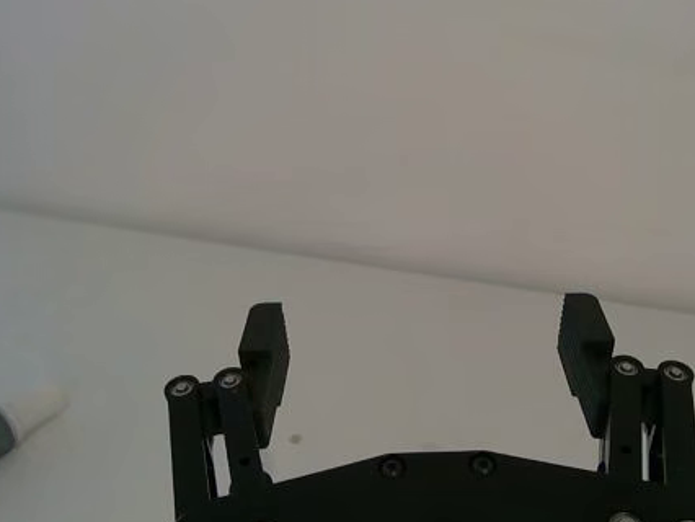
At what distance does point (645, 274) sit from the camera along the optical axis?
16.94 inches

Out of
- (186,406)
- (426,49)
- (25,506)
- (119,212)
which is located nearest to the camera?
(186,406)

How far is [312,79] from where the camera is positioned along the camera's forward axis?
16.77 inches

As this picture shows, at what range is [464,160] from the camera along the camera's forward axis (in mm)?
424

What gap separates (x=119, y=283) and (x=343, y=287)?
0.156 m

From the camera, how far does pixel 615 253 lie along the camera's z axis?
0.428 metres

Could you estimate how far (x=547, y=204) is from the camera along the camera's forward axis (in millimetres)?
423

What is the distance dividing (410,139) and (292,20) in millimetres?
107

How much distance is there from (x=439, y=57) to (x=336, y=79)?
0.070 meters

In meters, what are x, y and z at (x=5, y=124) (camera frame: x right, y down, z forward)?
(-0.276, -0.111, 0.537)

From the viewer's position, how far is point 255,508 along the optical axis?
0.374 feet

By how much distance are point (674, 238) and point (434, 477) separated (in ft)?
1.188

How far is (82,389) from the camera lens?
1.205 feet

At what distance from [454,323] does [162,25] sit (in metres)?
0.285

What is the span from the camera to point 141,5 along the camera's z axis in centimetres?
44.3

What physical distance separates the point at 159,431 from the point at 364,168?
0.713 feet

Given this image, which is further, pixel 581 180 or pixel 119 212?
pixel 119 212

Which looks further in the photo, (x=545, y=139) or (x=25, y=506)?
(x=545, y=139)

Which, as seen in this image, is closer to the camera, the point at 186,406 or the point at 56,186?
the point at 186,406

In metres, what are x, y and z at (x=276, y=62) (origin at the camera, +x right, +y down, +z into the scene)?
(-0.047, -0.132, 0.428)

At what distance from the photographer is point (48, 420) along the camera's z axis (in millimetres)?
345

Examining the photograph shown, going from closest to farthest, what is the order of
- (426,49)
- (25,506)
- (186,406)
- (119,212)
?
(186,406) → (25,506) → (426,49) → (119,212)

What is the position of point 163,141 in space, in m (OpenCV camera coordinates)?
(-0.139, -0.092, 0.499)
